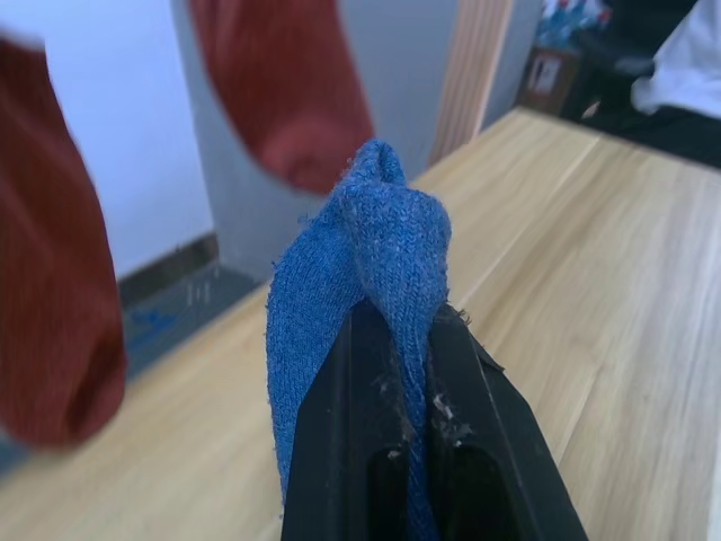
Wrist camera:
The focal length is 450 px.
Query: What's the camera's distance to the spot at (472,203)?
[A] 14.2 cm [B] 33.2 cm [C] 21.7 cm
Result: [B] 33.2 cm
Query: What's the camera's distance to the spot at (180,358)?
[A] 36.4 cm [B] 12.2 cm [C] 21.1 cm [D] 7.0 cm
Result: [C] 21.1 cm
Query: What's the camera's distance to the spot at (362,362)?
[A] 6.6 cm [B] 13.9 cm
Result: [A] 6.6 cm
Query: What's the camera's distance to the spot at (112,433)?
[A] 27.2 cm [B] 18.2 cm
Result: [B] 18.2 cm
